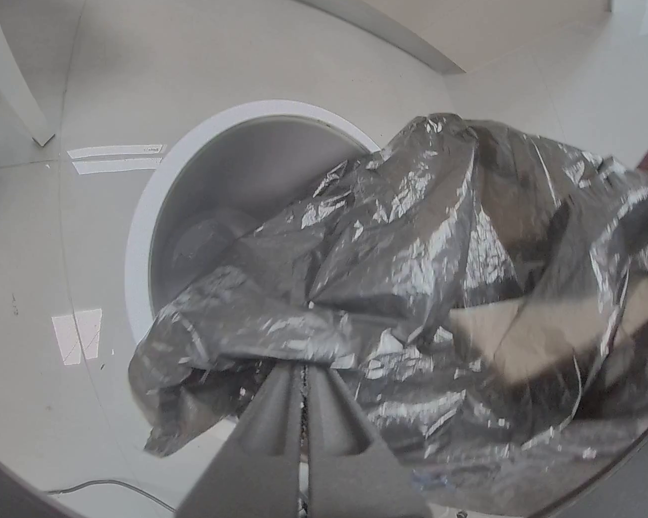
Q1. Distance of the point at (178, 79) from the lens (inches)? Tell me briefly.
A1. The camera is separated from the point at (178, 79) by 11.8 inches.

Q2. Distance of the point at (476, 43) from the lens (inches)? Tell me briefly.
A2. The camera is separated from the point at (476, 43) by 26.3 inches.

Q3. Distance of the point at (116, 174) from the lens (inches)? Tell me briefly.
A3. The camera is separated from the point at (116, 174) by 10.2 inches.

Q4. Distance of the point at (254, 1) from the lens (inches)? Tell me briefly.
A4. The camera is separated from the point at (254, 1) by 14.7 inches.

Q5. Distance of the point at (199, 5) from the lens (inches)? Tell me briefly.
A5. The camera is separated from the point at (199, 5) by 12.0 inches.

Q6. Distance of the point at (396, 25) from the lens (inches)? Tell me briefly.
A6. The camera is separated from the point at (396, 25) by 23.8 inches.

